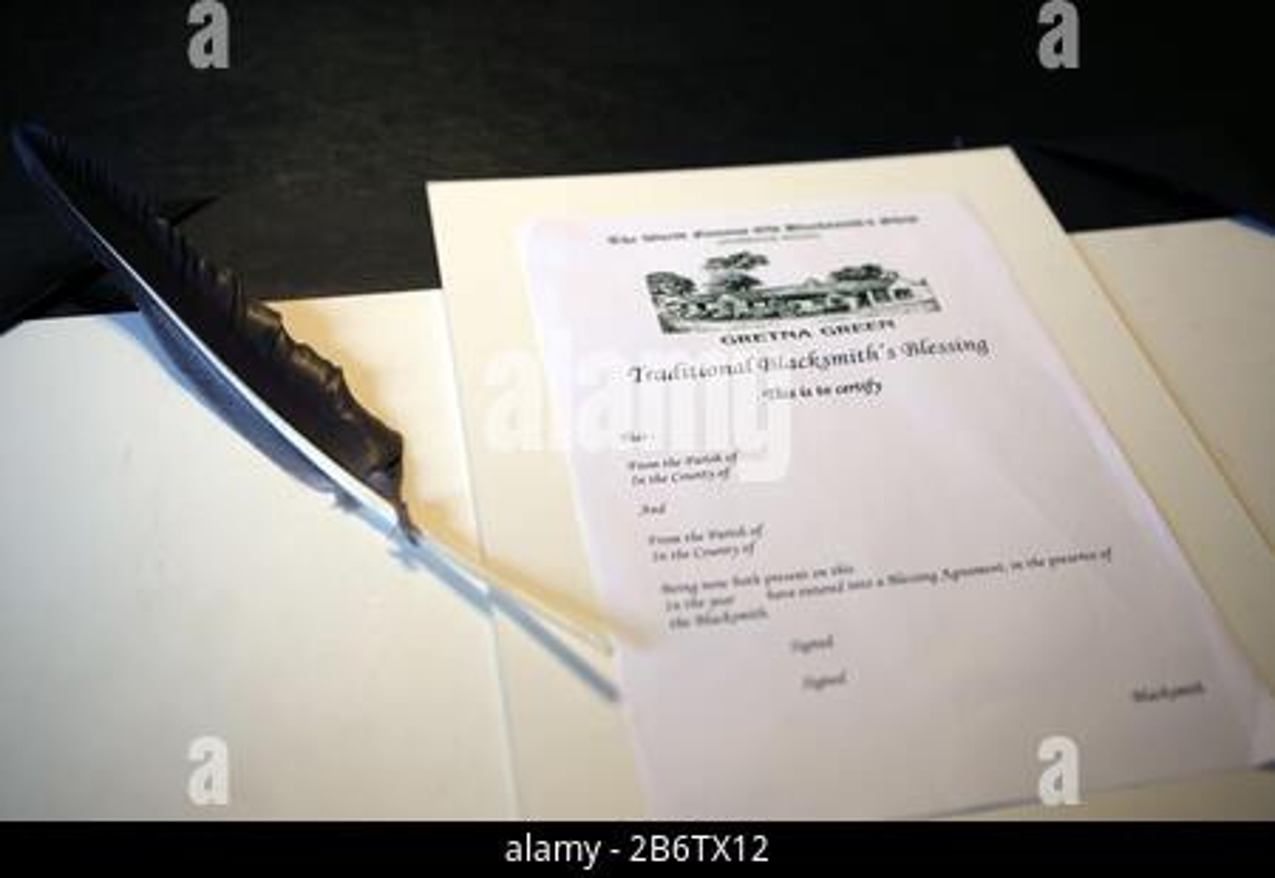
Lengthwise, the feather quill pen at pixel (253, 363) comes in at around 0.301 metres.
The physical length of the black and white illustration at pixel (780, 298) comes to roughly 0.117 metres.
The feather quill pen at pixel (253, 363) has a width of 0.040 metres.
